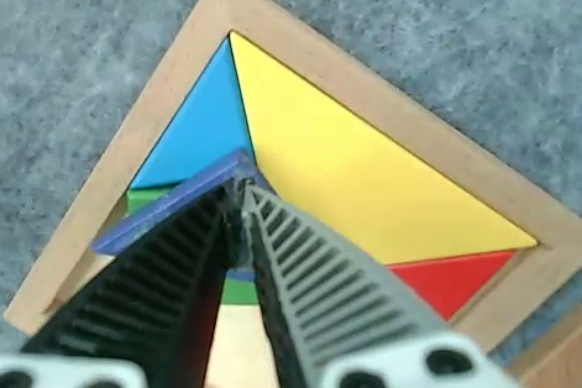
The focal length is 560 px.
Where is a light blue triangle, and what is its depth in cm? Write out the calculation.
Position in the image: (202, 127)
Edge pixels: (176, 111), (237, 151)
Size in pixels = √((237 - 176)² + (151 - 111)²) = 73 px
True size ≈ 1.8 cm
Distance from the camera = focal length × true size / size in pixels = 560 × 1.8 / 73 = 13.8 cm
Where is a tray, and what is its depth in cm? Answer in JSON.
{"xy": [188, 40], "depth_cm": 13.3}
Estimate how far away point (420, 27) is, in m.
0.14
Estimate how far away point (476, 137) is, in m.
0.15
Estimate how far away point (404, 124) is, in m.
0.14
